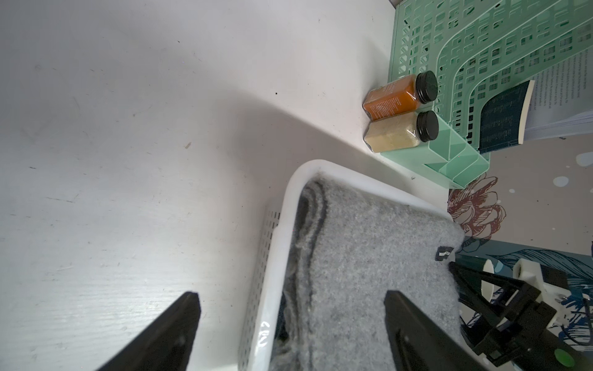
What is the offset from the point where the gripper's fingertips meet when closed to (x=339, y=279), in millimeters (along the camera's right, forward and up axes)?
(44, 103, -37)

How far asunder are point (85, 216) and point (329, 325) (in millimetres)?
231

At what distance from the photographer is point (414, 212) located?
0.856 feet

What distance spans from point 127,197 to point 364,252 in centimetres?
23.2

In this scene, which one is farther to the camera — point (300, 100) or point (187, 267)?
point (300, 100)

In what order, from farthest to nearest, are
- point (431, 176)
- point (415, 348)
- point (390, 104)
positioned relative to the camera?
point (431, 176)
point (390, 104)
point (415, 348)

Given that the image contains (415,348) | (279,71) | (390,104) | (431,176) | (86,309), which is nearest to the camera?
(415,348)

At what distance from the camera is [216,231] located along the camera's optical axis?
235 mm

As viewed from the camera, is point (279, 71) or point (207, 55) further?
point (279, 71)

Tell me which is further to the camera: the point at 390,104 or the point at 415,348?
the point at 390,104

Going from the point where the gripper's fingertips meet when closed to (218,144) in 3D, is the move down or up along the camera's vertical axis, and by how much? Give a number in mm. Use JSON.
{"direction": "up", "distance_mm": 90}

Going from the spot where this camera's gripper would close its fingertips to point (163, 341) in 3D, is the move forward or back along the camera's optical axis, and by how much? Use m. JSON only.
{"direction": "back", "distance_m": 0.025}

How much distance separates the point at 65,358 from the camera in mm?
168

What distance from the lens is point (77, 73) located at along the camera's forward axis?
174mm

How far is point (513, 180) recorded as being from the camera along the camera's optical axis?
55.7cm

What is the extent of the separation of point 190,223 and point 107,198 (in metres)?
0.072

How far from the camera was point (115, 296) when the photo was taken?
0.611 feet

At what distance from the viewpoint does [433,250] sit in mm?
282

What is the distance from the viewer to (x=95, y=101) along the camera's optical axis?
7.09 inches

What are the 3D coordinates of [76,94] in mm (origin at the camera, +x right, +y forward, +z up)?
(-181, 173, 68)

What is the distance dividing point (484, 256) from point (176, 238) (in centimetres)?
74.6

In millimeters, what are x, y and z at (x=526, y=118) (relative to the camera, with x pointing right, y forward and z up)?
(469, 416, 118)

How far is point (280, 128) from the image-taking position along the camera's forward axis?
28.3 centimetres

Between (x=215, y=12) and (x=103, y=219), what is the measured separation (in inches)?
9.15

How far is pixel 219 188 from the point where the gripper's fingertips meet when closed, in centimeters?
17.1

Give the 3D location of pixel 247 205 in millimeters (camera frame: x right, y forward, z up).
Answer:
(-56, 256, -28)

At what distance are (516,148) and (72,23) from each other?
888mm
